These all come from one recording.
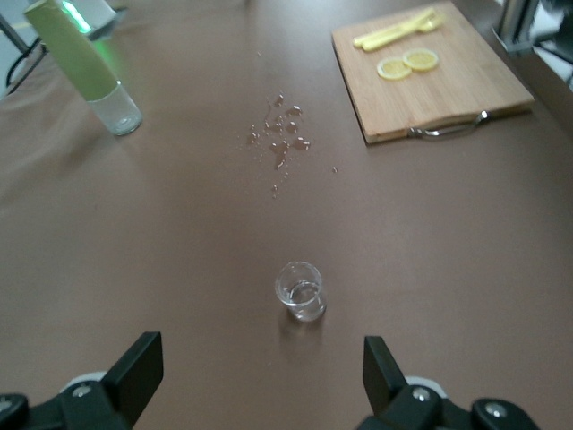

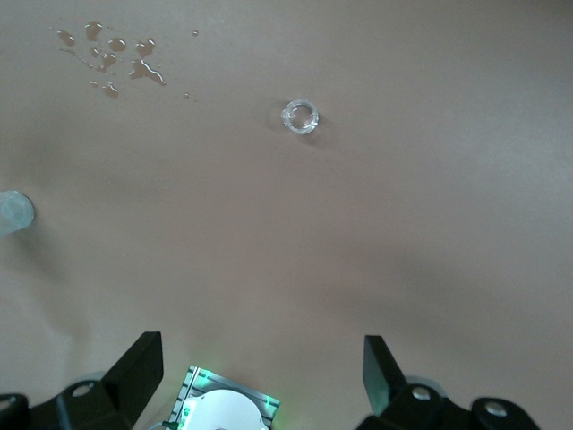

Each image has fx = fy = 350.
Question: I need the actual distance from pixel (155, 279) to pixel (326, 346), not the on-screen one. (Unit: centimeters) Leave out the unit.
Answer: 34.3

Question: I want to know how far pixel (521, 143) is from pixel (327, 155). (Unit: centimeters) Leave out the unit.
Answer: 29.5

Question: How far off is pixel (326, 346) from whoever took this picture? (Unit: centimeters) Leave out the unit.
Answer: 65.0

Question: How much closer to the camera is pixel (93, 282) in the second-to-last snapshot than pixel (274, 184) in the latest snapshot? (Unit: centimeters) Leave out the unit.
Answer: 9.0

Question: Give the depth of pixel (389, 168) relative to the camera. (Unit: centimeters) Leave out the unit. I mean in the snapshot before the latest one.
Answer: 49.0

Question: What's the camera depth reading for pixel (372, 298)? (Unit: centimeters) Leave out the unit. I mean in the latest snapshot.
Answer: 61.5

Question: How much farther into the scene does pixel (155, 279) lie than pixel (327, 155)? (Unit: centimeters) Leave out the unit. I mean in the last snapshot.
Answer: 9.0

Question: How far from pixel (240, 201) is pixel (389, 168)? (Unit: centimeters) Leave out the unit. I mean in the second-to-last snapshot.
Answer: 22.0

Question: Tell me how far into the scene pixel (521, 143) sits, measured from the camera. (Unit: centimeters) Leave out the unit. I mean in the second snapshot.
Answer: 52.4

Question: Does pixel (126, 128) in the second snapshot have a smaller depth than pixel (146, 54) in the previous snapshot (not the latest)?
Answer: Yes

